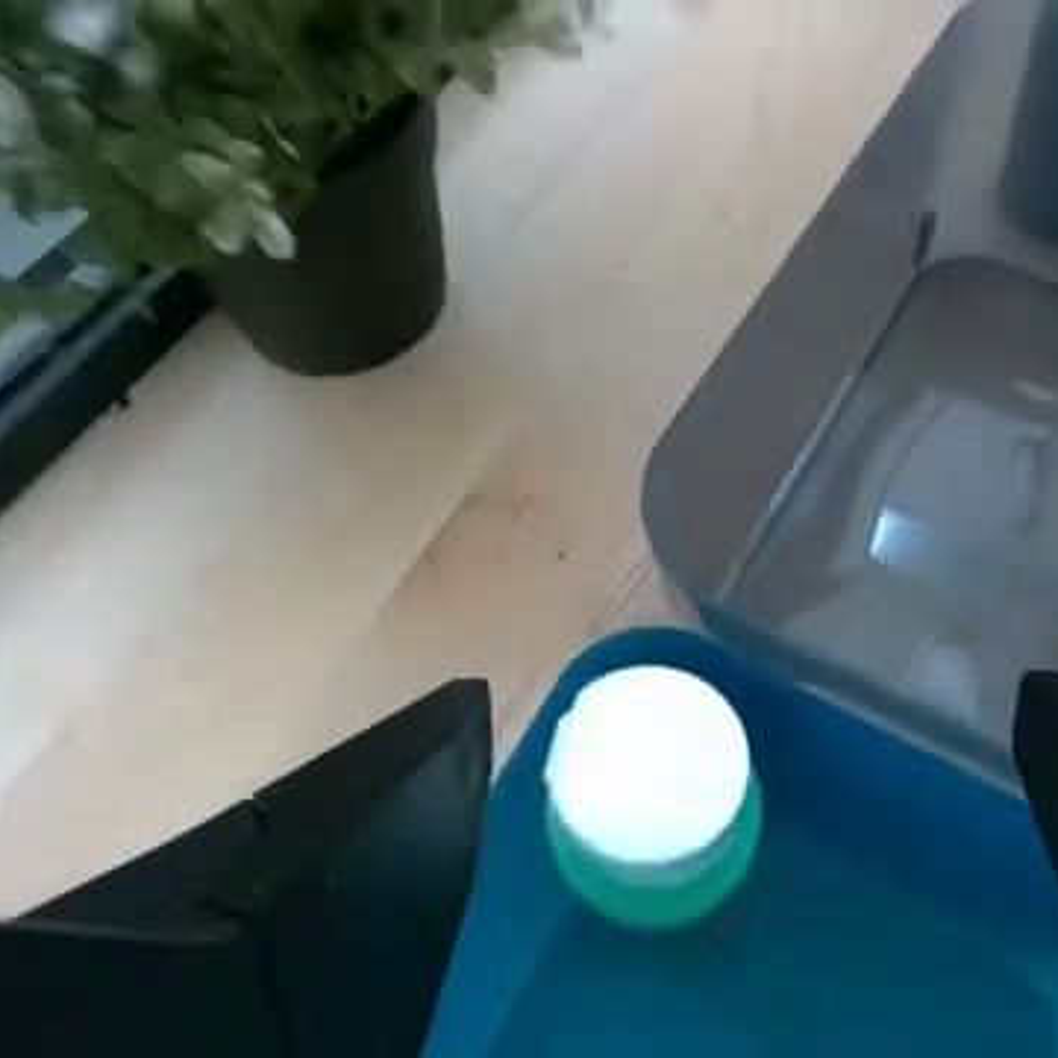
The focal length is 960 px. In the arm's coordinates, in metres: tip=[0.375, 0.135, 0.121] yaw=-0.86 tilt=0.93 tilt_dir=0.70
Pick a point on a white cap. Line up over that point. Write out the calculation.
White cap: pixel (653, 771)
Spot straight below the gripper: (737, 761)
Error right in the image ≈ -0.011 m
Error up in the image ≈ -0.002 m
Image right, in the arm's axes = (cos(yaw), sin(yaw)) = (cos(-0.86), sin(-0.86)) = (0.652, -0.758)
Image up, in the arm's axes = (-sin(yaw), cos(yaw)) = (0.758, 0.652)
Move = error right * image right + error up * image up = -0.011 * (0.652, -0.758) + (-0.002) * (0.758, 0.652) = (-0.009, 0.007) m
Target = tip + move = (0.375, 0.135) + (-0.009, 0.007) = (0.366, 0.142) m
Distance to move = sqrt((-0.009)^2 + 0.007^2) = 0.011 m
Lined up already (within 0.02 m)? 0.011 < 0.02, so yes
